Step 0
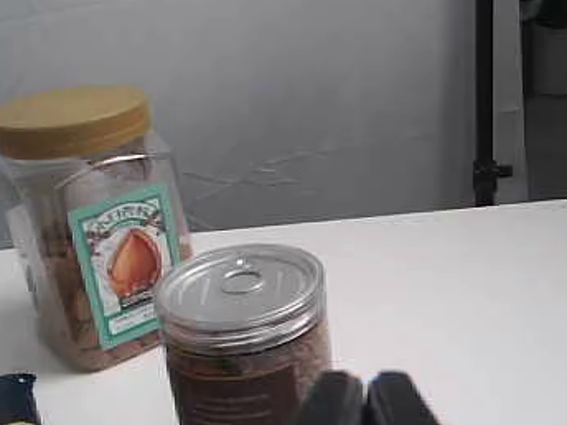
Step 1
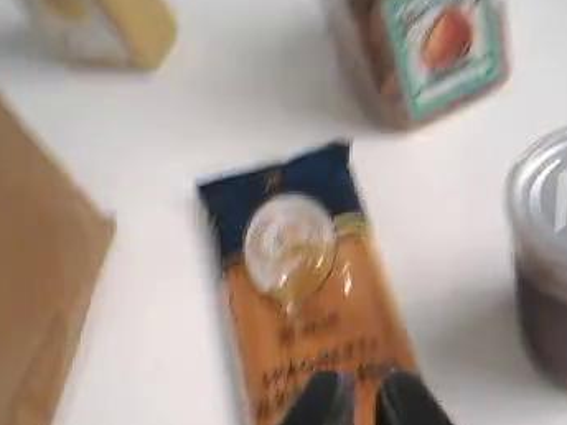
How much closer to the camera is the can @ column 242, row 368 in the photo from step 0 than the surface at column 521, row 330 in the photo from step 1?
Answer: 7.3 centimetres
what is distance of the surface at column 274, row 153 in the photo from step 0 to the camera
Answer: about 97.3 centimetres
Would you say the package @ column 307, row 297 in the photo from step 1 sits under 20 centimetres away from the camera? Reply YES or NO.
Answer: NO
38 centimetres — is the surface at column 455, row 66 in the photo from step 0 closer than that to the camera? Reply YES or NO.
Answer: NO
